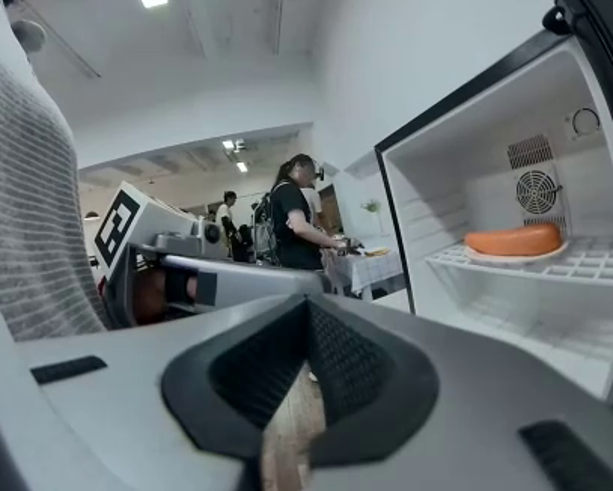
- 3D dist point (336, 161) to point (175, 195): 342 centimetres
- point (336, 161) range from camera: 251 centimetres
- distance camera to point (176, 71): 193 centimetres
- sensor-to-point (487, 261) distance: 32 centimetres
- point (214, 157) camera depth: 396 centimetres
- less depth (point (175, 195) vs point (137, 127)): Point (137, 127)
- depth at point (327, 125): 247 centimetres
